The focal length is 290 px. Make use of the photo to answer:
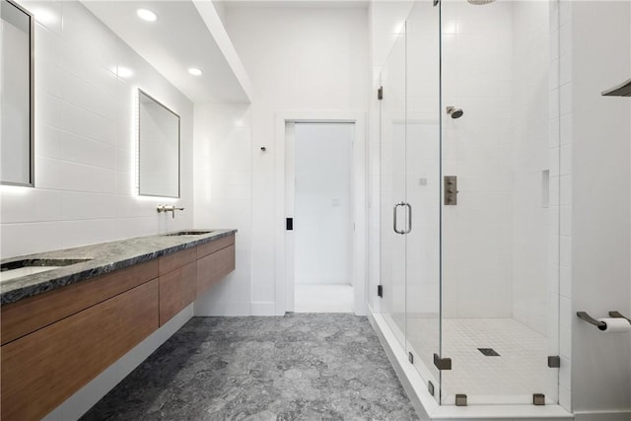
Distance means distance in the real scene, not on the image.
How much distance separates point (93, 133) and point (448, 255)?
2155mm

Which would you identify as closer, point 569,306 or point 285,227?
point 569,306

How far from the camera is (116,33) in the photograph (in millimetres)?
1818

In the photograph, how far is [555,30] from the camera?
1.42 m

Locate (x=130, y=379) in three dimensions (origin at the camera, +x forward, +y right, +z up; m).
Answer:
(1.85, -1.17, -1.07)

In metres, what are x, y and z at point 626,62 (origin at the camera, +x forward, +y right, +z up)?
(1.35, 1.44, 0.68)

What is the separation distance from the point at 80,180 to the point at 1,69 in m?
0.58

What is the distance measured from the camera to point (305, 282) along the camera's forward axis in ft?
14.1

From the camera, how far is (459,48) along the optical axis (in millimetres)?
1919

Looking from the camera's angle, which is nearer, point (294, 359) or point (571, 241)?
point (571, 241)

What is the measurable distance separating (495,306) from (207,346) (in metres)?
2.25

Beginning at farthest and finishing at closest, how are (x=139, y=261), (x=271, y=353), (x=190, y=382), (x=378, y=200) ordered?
1. (x=378, y=200)
2. (x=271, y=353)
3. (x=190, y=382)
4. (x=139, y=261)

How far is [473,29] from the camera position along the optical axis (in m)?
1.96

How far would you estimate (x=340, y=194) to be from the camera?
429cm

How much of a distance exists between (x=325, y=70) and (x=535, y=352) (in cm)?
292

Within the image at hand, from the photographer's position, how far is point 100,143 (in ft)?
5.60

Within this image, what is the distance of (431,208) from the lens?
5.38ft

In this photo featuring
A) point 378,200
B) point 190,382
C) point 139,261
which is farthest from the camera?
point 378,200

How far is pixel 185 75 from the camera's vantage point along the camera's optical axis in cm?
239

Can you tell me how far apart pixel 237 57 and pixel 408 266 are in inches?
84.2

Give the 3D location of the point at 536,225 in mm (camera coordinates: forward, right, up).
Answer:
(1846, 1399, -93)

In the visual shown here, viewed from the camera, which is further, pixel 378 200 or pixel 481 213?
pixel 378 200

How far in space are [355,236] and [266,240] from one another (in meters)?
0.93
